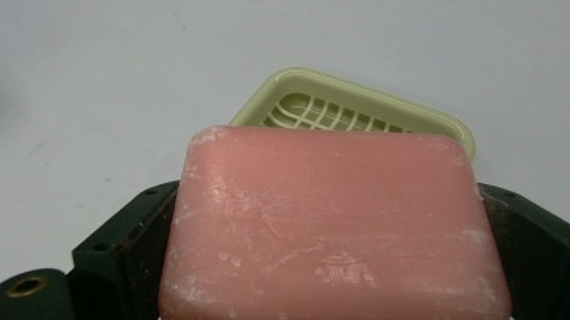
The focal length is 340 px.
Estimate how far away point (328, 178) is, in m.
0.079
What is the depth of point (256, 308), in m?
0.065
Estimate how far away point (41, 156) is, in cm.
23.8
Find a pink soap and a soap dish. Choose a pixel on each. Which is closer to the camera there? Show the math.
Pink soap: pixel (331, 247), depth ≈ 7.1 cm
Soap dish: pixel (305, 99), depth ≈ 21.2 cm
Comparison: 7.1 < 21.2
Answer: pink soap
